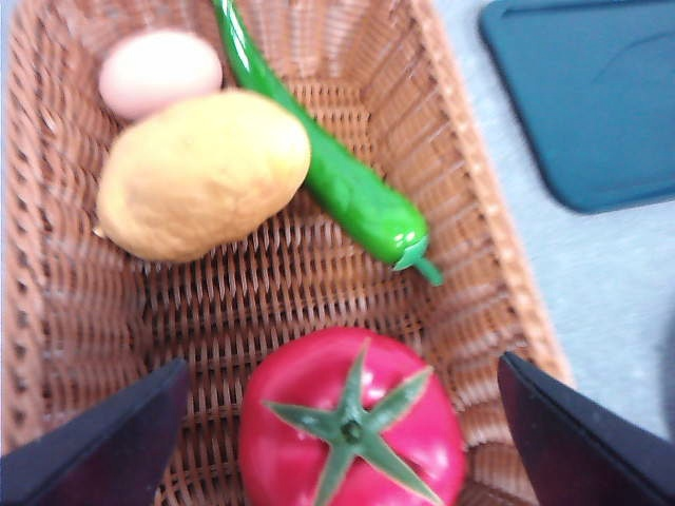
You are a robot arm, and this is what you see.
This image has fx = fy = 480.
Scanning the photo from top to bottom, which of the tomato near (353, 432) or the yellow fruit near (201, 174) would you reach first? the yellow fruit
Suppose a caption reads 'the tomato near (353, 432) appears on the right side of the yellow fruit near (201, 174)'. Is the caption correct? yes
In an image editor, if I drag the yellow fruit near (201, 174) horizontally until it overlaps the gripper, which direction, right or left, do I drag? right
